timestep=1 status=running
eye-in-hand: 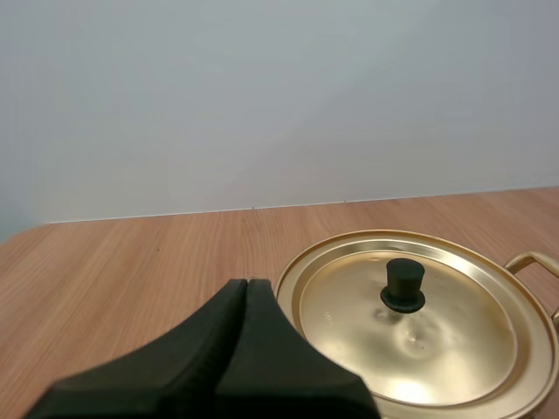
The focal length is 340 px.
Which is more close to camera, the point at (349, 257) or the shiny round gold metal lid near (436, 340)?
The shiny round gold metal lid near (436, 340).
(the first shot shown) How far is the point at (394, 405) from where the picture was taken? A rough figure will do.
160 mm.
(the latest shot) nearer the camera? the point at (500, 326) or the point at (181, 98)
The point at (500, 326).
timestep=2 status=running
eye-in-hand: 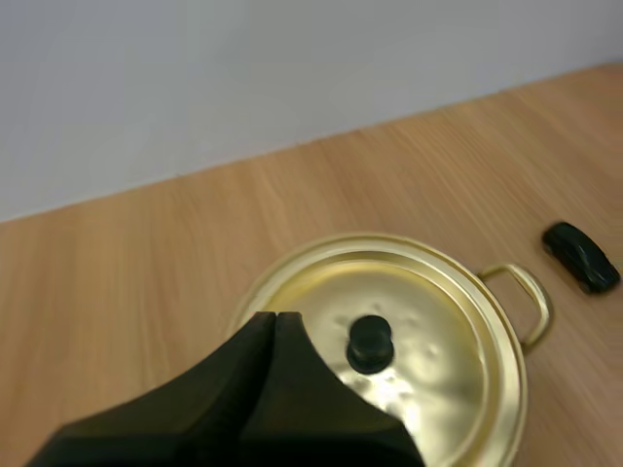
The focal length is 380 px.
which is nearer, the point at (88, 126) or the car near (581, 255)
The car near (581, 255).
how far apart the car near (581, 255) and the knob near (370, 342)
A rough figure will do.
218 mm.
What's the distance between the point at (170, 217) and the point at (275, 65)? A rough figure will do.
188 mm.
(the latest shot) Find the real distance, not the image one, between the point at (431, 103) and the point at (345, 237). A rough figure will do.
289 mm.
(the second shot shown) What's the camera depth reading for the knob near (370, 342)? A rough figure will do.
210 mm.
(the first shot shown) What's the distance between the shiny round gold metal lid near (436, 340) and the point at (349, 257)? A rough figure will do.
96 mm.
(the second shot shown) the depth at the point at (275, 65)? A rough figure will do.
371 mm.
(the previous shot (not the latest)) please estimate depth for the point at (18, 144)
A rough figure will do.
432 mm.
